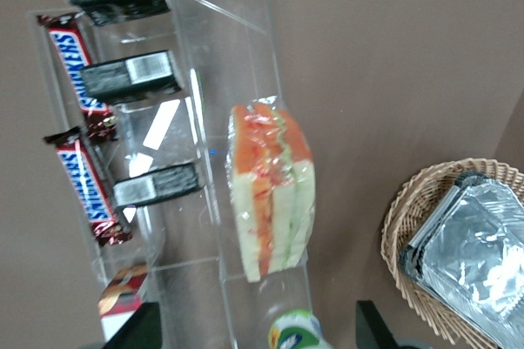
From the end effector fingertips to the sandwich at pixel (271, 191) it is 0.07m.
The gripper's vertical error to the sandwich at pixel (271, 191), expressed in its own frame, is 0.05m up.
